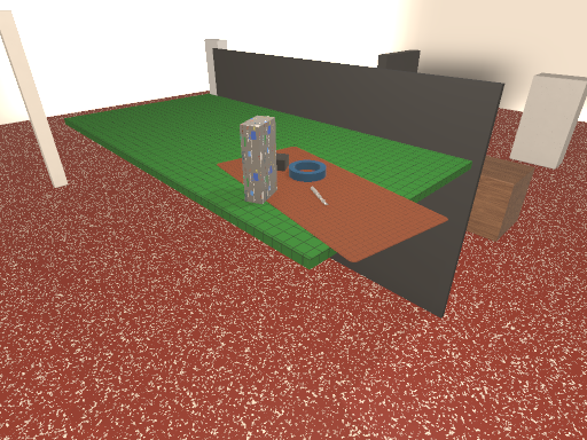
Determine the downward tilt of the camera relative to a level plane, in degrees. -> 30
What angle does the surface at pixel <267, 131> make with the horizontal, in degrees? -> 90
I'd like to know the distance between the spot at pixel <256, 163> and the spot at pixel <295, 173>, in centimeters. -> 19.3
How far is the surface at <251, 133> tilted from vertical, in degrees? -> 0
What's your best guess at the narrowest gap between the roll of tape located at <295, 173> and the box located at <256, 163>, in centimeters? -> 8.3
